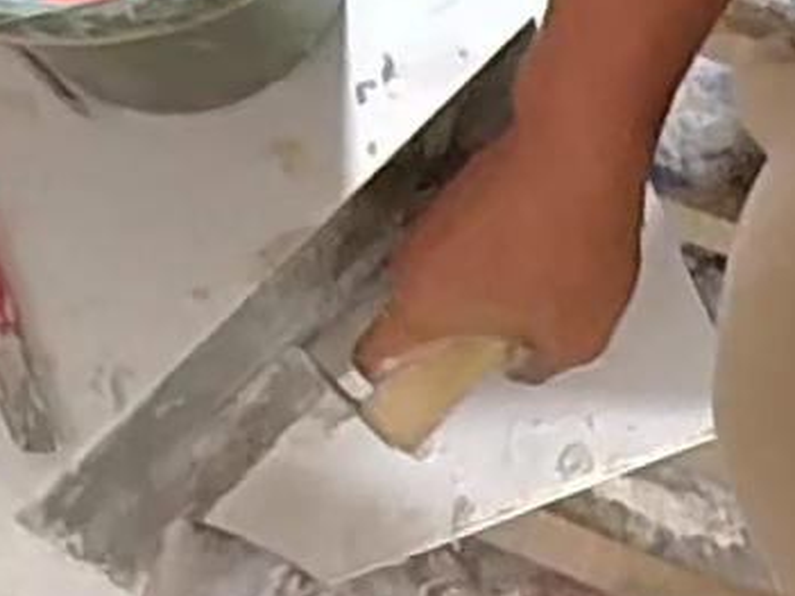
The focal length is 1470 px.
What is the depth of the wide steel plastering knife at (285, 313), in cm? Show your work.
Opposite edges: (27, 524), (532, 33)
Physical size across the line of sight ≈ 27.0 cm
Size in the image = √((532 - 27)² + (524 - 33)²) = 704 px
Depth = focal length · physical size / size in the image = 1470 · 27.0 / 704 = 56.4 cm
